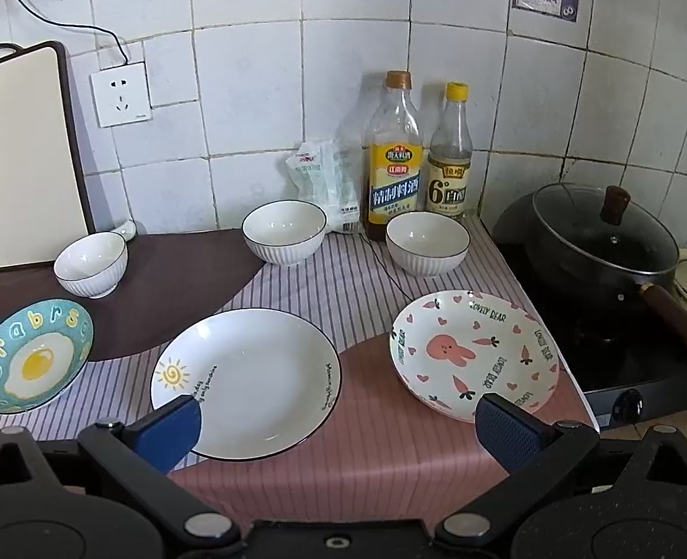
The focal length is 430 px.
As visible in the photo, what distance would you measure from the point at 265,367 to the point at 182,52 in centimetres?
43.1

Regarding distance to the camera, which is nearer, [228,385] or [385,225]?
[228,385]

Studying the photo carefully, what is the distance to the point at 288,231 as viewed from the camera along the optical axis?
2.026 feet

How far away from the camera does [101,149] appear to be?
566 millimetres

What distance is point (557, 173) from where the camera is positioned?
673 mm

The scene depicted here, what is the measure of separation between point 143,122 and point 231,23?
0.625 ft

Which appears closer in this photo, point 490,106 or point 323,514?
point 323,514

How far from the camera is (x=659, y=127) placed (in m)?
0.63

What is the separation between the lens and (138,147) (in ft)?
1.89

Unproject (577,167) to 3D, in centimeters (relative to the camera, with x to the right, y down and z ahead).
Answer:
(41.3, -20.2, 66.9)

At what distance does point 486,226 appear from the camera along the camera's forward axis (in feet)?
2.36

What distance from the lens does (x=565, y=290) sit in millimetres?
517

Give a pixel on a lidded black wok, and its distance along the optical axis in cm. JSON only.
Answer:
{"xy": [605, 237], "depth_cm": 51.7}

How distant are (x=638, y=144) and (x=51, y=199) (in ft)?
3.33

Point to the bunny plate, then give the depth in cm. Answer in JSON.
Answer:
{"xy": [475, 353], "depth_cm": 46.0}

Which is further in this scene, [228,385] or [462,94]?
[462,94]

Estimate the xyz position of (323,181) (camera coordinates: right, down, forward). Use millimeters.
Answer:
(-28, -141, 613)

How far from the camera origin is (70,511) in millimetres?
50

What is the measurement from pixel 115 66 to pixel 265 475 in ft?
1.83
